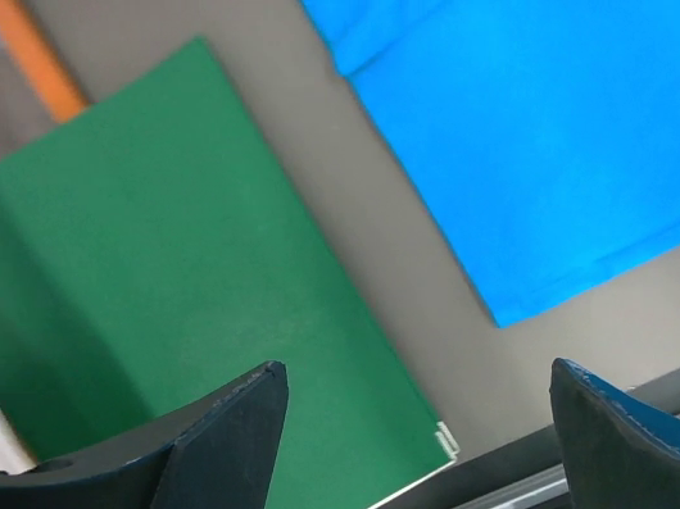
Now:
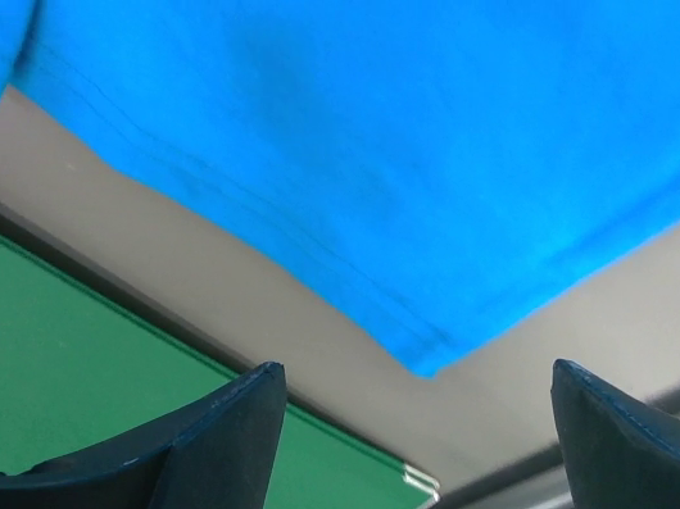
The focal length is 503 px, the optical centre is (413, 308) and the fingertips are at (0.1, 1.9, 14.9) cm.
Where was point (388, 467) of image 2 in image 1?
[428, 418]
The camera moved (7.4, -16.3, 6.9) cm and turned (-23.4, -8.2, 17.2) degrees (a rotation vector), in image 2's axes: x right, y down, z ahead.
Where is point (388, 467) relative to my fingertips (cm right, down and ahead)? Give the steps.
Match in image 1: (428, 418)
Lens distortion: small
With the camera's turn undone = (428, 418) rotated by (23.4, 8.2, -17.2) degrees = (502, 192)
Disparity in y = 192 - 467 = -275 px
Pixels from centre = 192 - 308 = -116 px
Depth = (focal length * move down - pixels from centre * move ahead) / disparity = (503 * (-16.3) - (-116) * 6.9) / (-275) = (-8198.9 - (-800.4)) / (-275) = -7398.5 / (-275) = 26.9 cm
Right of the camera = (x - centre x) * depth / focal length = (388 - 413) * 26.9 / 503 = -1.3 cm
Down from the camera = (y - centre y) * depth / focal length = (467 - 308) * 26.9 / 503 = 8.5 cm
From the fingertips = (right, down, depth) - fingertips = (-1.3, 8.5, 26.9) - (0.1, 1.9, 14.9) = (-1.4, 6.6, 12.0) cm
Between the fingers? no
